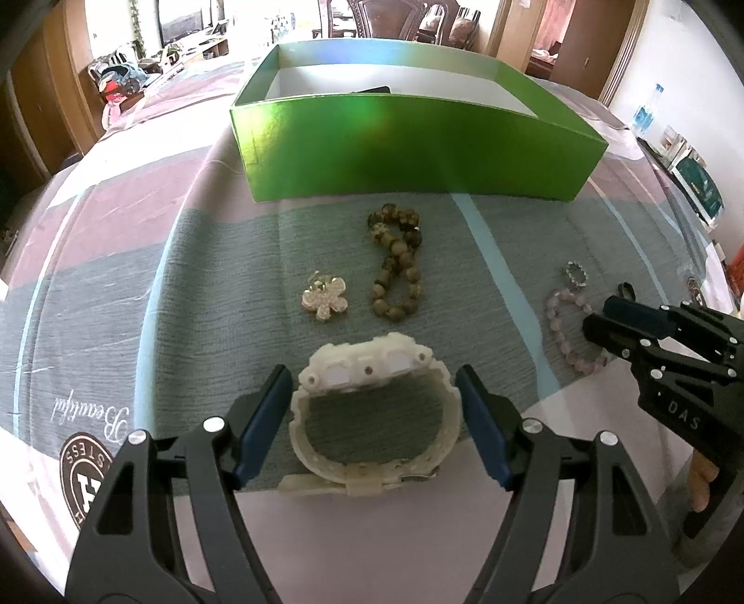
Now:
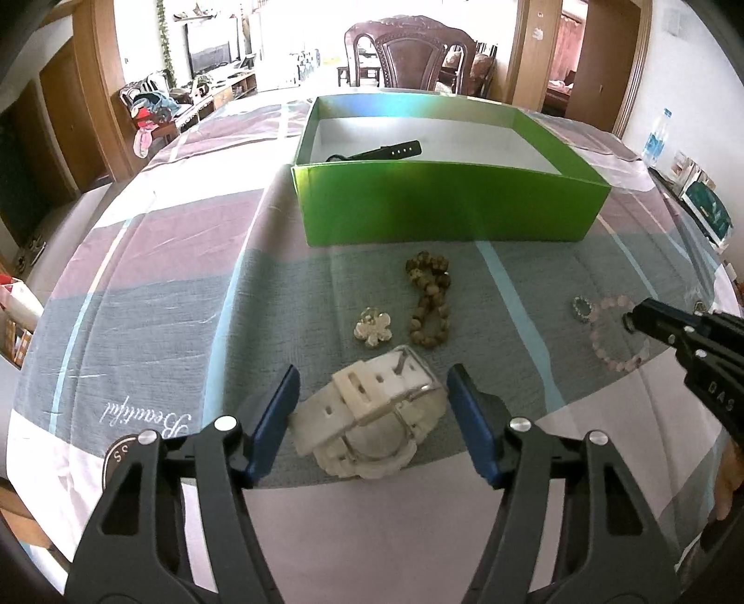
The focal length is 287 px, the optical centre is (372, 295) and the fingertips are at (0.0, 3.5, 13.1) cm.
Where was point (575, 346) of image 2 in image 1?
[569, 320]
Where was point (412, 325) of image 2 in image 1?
[374, 292]
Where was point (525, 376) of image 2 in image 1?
[513, 356]
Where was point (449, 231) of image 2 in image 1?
[421, 182]
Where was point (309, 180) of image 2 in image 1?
[251, 121]
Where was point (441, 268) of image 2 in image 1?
[411, 222]
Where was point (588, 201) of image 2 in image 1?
[581, 156]
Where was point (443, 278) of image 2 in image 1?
[413, 234]
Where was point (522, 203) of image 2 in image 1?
[508, 150]
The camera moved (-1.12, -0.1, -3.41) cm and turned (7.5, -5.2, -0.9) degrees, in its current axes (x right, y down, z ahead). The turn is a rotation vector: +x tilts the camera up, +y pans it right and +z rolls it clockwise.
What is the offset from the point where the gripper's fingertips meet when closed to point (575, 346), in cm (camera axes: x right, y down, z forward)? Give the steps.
In image 1: (569, 320)
Lens distortion: too large to triangulate
Estimated depth ≈ 17.0 cm
Right of the camera ≈ 15.0 cm
Down from the camera ≈ 3.8 cm
From the fingertips = (right, down, depth) - fingertips = (15.0, 3.8, 17.0) - (0.0, 3.5, 13.1) = (15.0, 0.3, 3.9) cm
Is that point where the fingertips would close? no
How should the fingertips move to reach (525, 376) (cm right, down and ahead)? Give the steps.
In image 1: (513, 356)
Lens distortion: too large to triangulate
Estimated depth ≈ 15.9 cm
Right of the camera ≈ 9.8 cm
Down from the camera ≈ 5.2 cm
From the fingertips = (right, down, depth) - fingertips = (9.8, 5.2, 15.9) - (0.0, 3.5, 13.1) = (9.8, 1.7, 2.8) cm
Is that point where the fingertips would close? no
